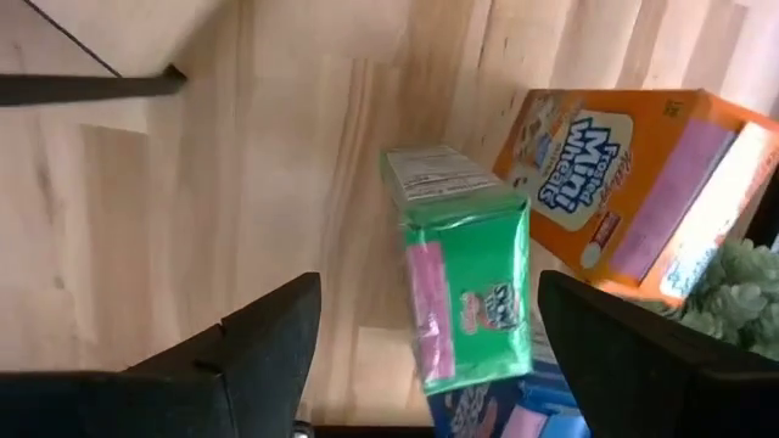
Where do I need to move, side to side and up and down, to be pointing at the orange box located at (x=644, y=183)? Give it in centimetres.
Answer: right by 7.5 and up by 2.0
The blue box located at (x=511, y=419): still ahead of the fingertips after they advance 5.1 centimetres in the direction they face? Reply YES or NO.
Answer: NO
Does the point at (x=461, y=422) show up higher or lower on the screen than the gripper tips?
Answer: lower
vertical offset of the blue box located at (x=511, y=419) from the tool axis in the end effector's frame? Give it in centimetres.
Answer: down by 7.4
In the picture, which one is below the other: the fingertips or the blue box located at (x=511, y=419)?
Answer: the blue box located at (x=511, y=419)
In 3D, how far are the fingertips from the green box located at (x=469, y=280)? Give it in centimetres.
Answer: 1.9
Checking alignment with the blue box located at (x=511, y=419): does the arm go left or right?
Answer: right
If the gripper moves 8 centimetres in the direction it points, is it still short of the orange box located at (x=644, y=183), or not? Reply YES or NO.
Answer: NO
